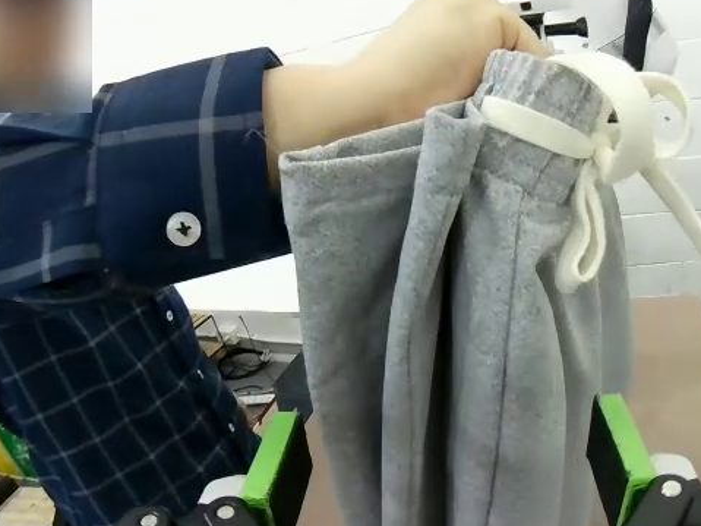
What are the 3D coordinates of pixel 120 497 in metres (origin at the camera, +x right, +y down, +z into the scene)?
(-0.264, 0.266, 0.524)

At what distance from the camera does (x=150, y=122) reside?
0.188 metres

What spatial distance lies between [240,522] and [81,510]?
0.559m

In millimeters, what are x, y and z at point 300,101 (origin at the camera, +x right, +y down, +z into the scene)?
(-19, -59, 189)

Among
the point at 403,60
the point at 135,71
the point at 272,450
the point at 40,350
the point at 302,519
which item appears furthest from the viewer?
the point at 135,71

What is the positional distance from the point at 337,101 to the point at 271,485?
134mm

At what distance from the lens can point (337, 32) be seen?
169.0 cm

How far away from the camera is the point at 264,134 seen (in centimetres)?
18.9

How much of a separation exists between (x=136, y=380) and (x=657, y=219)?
60.23 inches

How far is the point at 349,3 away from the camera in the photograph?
1.632 metres

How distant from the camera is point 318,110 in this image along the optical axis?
18.8 centimetres

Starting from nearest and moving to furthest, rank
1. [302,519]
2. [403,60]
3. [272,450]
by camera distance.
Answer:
[272,450]
[403,60]
[302,519]

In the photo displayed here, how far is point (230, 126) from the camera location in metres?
0.187

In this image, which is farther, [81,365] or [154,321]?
[154,321]

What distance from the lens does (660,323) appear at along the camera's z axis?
28.19 inches

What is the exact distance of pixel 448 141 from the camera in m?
0.142

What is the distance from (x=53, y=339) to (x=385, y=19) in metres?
1.483

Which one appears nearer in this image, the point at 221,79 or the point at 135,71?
the point at 221,79

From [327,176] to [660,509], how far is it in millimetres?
121

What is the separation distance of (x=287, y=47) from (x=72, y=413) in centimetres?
158.8

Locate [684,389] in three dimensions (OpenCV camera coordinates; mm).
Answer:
(430, 169, 580)

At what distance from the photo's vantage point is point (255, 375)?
7.243ft

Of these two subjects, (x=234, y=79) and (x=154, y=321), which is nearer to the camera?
(x=234, y=79)
